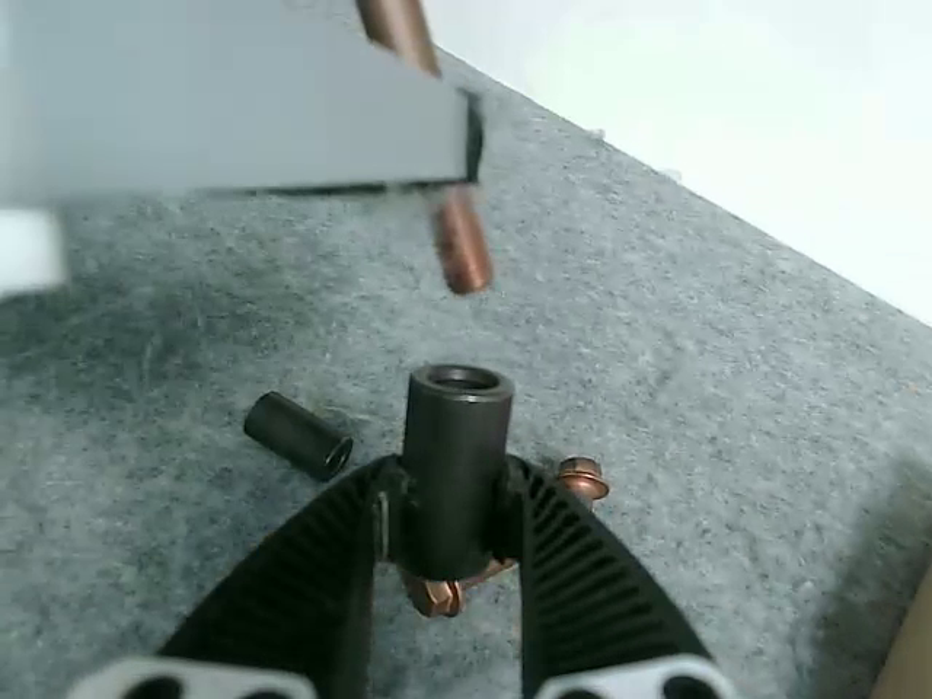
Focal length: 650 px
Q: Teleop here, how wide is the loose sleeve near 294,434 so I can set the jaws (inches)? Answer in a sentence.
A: The width across the loose sleeve near 294,434 works out to 0.7 inches.
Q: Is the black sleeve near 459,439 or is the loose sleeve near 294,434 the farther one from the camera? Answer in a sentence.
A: Of the black sleeve near 459,439 and the loose sleeve near 294,434, the one farther from the camera is the loose sleeve.
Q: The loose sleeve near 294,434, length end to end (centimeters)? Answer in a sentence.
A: The estimated length of the loose sleeve near 294,434 is 3.8 centimeters.
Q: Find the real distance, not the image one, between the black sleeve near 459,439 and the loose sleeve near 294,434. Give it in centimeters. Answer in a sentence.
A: Going straight from the black sleeve near 459,439 to the loose sleeve near 294,434 covers 12.1 centimeters.
